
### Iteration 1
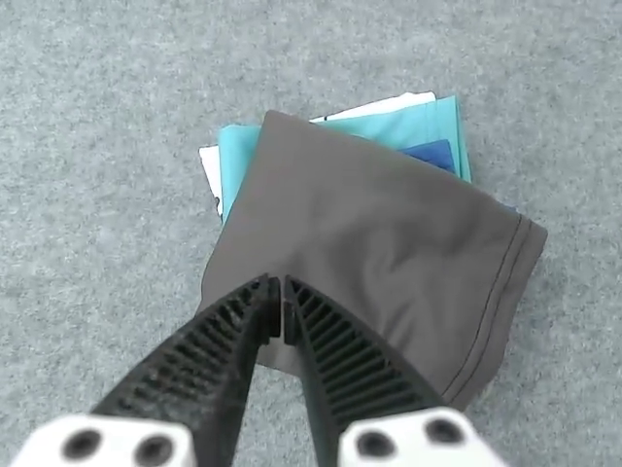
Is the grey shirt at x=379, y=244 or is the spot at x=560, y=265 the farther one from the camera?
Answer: the spot at x=560, y=265

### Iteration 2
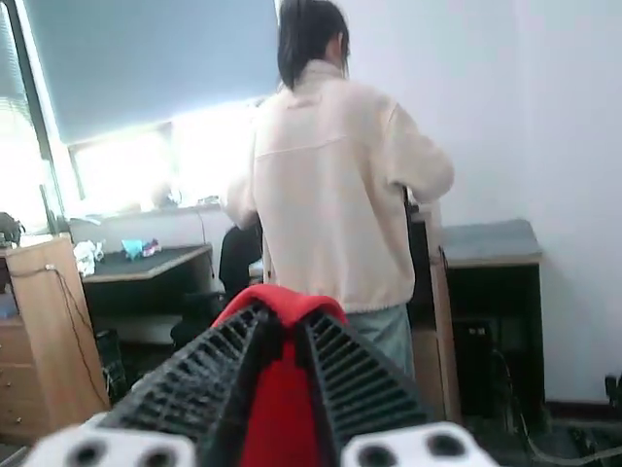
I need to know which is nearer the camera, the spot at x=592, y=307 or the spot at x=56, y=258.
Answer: the spot at x=592, y=307
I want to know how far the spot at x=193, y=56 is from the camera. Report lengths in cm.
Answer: approx. 210.9 cm
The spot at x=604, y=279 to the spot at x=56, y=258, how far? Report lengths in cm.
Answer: approx. 211.1 cm

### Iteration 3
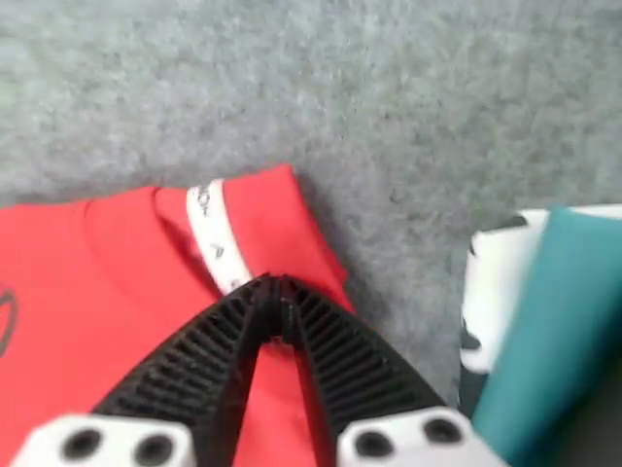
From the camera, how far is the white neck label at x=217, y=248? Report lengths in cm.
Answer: approx. 13.1 cm
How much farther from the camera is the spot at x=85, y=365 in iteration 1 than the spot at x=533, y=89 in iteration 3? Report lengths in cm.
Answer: 16.9 cm

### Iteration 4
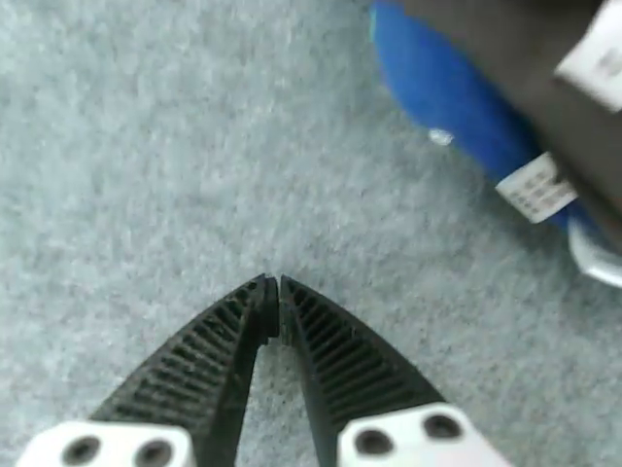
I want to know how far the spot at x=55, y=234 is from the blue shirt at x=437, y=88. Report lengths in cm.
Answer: approx. 10.4 cm
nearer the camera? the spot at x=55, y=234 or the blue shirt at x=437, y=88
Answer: the blue shirt at x=437, y=88
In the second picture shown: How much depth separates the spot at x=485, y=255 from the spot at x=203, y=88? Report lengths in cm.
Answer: approx. 70.5 cm
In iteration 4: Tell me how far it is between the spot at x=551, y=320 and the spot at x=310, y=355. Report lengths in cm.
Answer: approx. 8.0 cm
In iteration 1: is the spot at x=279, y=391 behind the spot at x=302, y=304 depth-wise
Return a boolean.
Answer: true
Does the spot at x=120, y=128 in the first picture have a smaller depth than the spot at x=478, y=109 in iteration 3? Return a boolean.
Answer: false
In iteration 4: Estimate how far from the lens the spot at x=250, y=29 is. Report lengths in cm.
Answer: approx. 12.4 cm
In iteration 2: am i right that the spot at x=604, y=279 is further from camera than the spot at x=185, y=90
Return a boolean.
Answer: false
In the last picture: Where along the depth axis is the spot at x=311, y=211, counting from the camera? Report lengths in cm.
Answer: approx. 12.6 cm
